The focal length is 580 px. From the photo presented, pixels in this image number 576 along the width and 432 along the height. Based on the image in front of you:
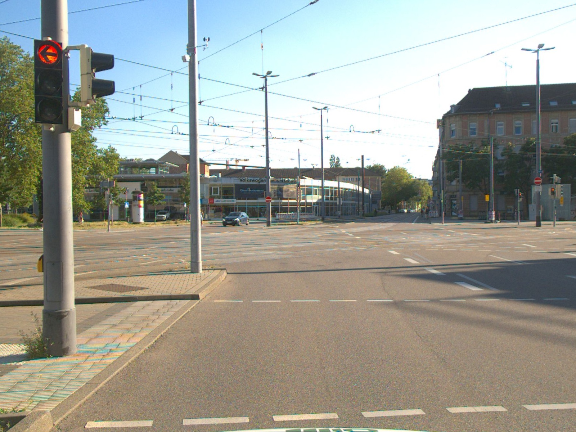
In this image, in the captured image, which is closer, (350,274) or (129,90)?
(350,274)

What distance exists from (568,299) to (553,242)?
704 inches

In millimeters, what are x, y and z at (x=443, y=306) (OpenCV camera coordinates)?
(2653, 1467, 9869)

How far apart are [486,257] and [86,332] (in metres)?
15.4

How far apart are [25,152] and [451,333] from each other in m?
71.7

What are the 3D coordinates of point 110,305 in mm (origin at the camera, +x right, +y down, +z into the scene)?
(-2926, 1410, 9656)

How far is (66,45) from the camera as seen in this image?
20.4ft

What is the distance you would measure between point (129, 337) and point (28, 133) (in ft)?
203

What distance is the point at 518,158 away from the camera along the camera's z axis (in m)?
78.6

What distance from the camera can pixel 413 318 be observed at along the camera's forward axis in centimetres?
871

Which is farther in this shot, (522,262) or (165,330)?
(522,262)

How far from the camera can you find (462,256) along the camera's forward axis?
1975 centimetres

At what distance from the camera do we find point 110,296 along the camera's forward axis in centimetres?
1016

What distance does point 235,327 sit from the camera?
25.6 feet

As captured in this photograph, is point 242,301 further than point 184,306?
Yes

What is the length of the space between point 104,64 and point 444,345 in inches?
193

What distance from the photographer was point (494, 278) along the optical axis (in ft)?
46.1

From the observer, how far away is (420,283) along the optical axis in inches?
520

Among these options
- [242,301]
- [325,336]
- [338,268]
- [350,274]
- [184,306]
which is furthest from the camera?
[338,268]

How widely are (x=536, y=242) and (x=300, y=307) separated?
2116 centimetres

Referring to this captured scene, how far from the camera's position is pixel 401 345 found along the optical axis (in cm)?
692

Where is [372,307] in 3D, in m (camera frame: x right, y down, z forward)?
(1.44, 1.48, 9.85)

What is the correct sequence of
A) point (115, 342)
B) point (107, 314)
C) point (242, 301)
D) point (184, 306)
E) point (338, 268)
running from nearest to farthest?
point (115, 342), point (107, 314), point (184, 306), point (242, 301), point (338, 268)
